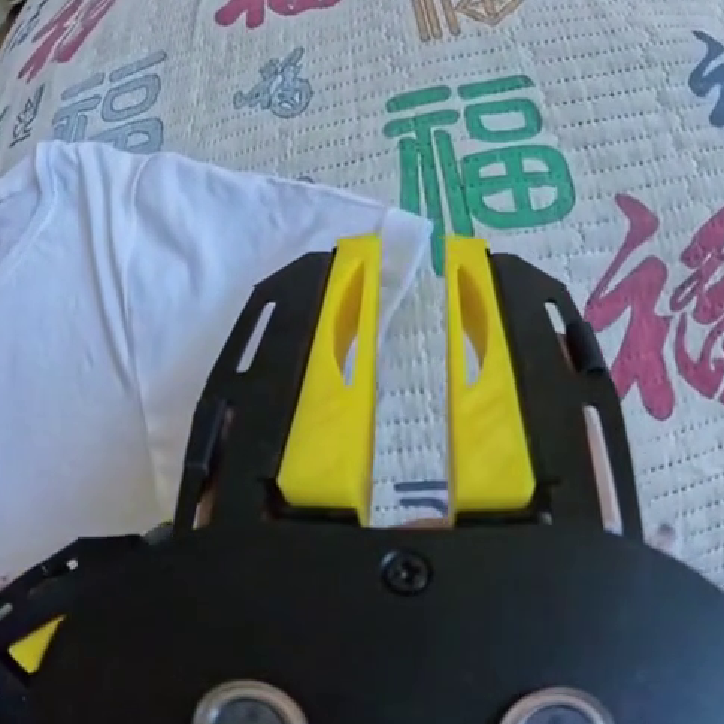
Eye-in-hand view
### Checking: how far is the spot at pixel [167, 345] from my camera right now? Use centimeters.
~26.6 cm

### I'm wondering how far the spot at pixel [523, 11] is from the spot at pixel [366, 181]. Use centimeters.
~16.6 cm

### From the camera, how far is the spot at pixel [117, 239]? Use centimeters.
~28.7 cm

### What's the range from the camera to the spot at pixel [269, 148]? Use centimeters.
~25.3 cm

### Between the spot at pixel [421, 206] and the spot at pixel [167, 345], what's the distance? Use centimeters.
~18.6 cm

